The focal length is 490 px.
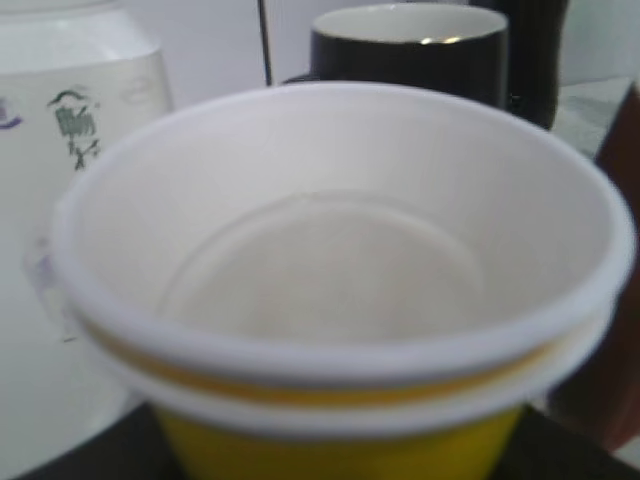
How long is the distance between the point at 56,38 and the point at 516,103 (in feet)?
0.759

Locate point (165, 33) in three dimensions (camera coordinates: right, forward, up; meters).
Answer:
(-0.099, 0.316, 0.121)

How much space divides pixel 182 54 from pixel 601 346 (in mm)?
301

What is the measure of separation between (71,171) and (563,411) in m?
0.143

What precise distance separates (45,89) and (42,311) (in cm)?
9.1

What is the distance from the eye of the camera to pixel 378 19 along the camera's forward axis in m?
0.235

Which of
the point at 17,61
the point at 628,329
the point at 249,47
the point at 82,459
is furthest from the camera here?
the point at 249,47

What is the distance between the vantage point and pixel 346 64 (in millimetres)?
184

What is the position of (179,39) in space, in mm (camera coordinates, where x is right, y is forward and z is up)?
(-91, 320, 119)

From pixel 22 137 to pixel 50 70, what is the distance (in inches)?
0.80

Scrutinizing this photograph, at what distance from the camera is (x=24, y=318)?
18.2cm

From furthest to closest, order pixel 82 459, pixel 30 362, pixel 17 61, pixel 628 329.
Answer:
pixel 30 362 > pixel 17 61 > pixel 628 329 > pixel 82 459

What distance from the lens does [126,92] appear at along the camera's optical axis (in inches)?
5.58

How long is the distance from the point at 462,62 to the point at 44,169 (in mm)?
141

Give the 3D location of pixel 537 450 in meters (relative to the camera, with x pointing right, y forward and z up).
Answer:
(0.030, 0.069, -0.032)

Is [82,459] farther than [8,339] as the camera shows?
No

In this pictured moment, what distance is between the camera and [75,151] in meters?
0.143

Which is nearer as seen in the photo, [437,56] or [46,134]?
[46,134]

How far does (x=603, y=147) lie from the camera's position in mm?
141

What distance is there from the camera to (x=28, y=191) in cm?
14.4

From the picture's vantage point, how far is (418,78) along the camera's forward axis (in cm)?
17.7

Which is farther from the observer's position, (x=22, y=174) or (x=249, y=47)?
(x=249, y=47)

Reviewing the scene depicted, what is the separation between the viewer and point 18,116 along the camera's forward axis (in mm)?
134
